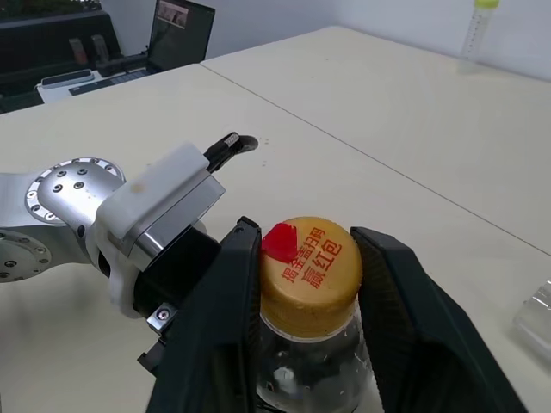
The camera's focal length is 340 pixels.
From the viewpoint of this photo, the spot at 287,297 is 3in away.
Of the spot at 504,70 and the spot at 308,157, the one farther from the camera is the spot at 504,70.
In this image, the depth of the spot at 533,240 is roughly 12in.
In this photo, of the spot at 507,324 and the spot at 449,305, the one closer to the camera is the spot at 449,305.
